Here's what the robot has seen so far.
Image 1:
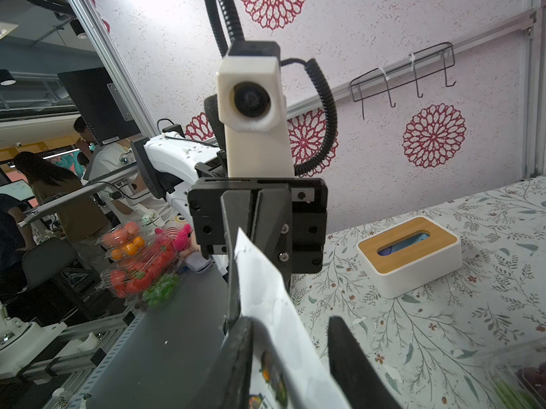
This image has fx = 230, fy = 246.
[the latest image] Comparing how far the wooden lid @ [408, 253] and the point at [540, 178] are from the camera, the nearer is the wooden lid @ [408, 253].
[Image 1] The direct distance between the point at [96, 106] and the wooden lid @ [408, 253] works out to 979 mm.
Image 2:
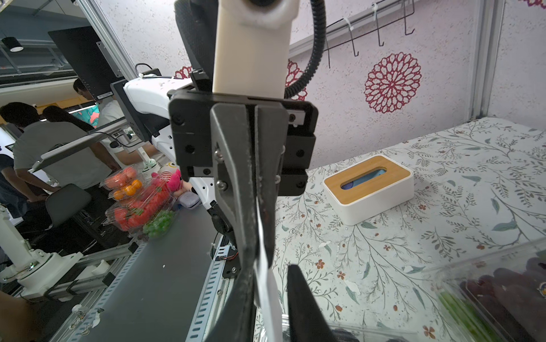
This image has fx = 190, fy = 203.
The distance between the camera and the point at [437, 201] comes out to 416 mm.
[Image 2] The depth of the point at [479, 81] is 585 mm.
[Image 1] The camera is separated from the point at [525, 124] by 569 mm.
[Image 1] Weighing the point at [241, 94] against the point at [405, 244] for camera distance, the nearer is the point at [241, 94].
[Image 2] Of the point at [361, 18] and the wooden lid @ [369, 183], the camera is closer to the wooden lid @ [369, 183].
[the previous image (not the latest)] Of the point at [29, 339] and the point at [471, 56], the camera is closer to the point at [471, 56].
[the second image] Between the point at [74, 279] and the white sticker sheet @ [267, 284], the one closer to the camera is the white sticker sheet @ [267, 284].
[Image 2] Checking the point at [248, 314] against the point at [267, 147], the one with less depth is the point at [248, 314].
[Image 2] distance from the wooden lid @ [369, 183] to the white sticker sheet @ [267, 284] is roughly 438 mm
